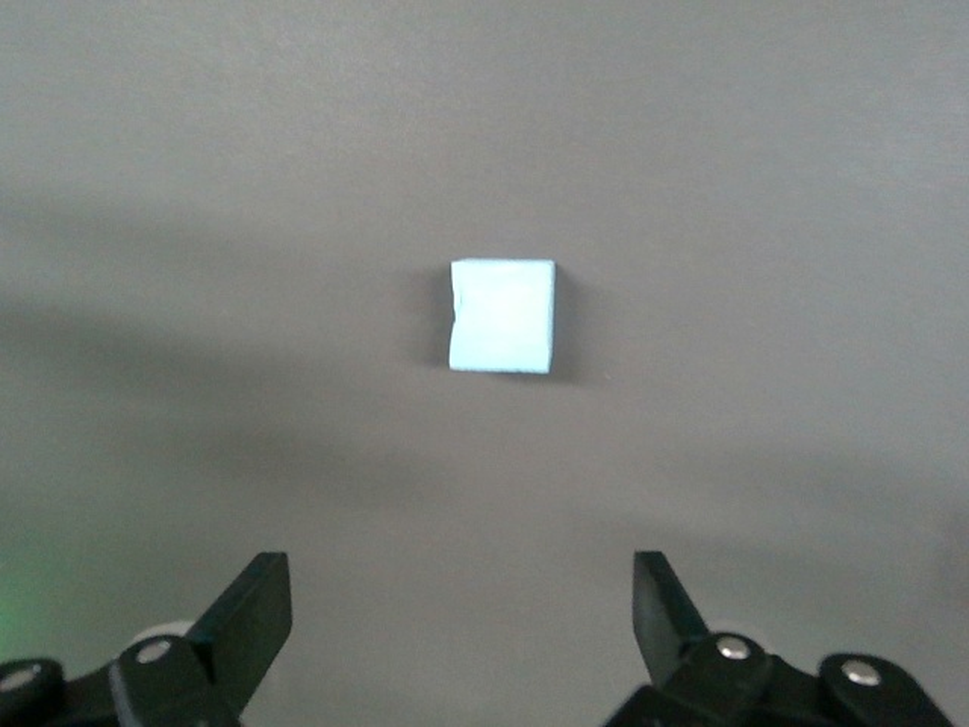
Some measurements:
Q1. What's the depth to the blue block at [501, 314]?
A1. About 14 inches

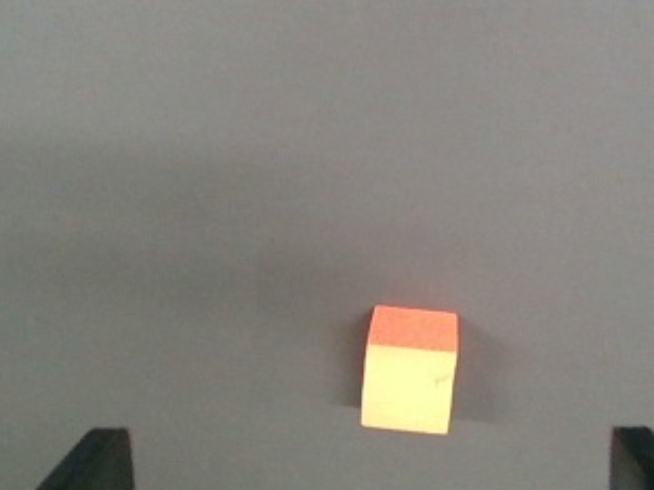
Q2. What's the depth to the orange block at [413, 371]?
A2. About 21 inches

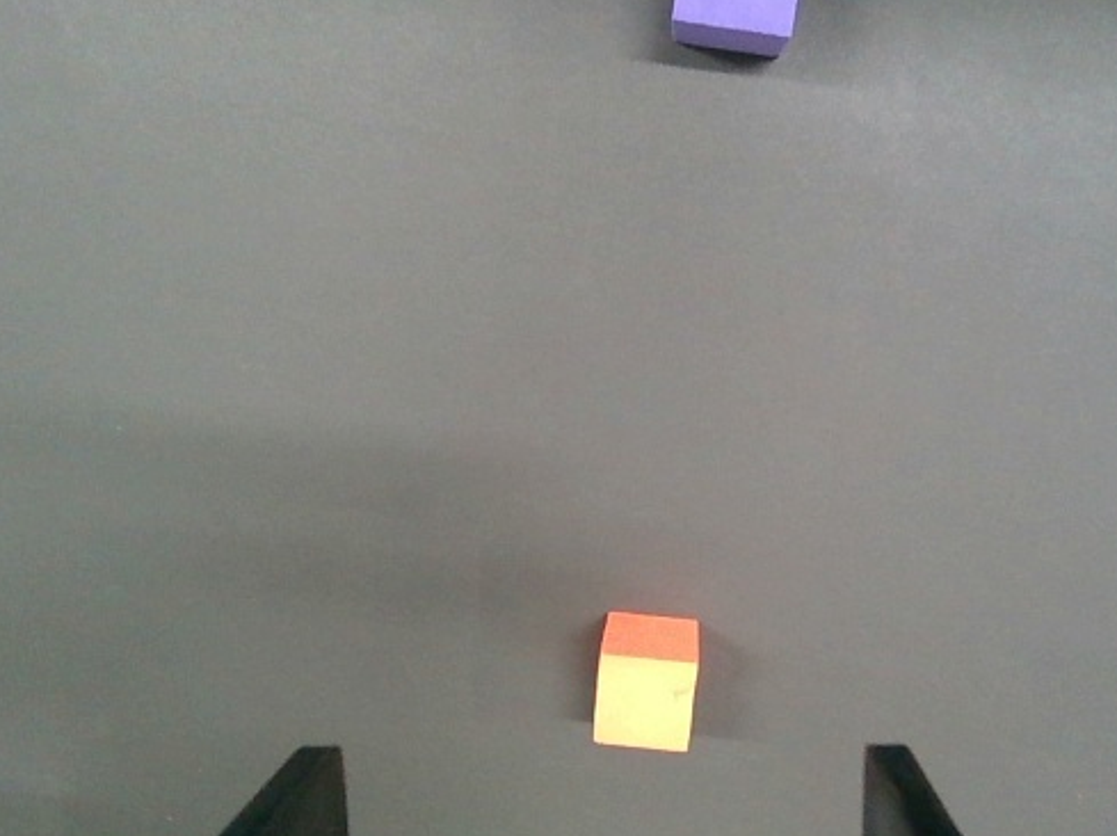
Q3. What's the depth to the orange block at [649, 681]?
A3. About 21 inches

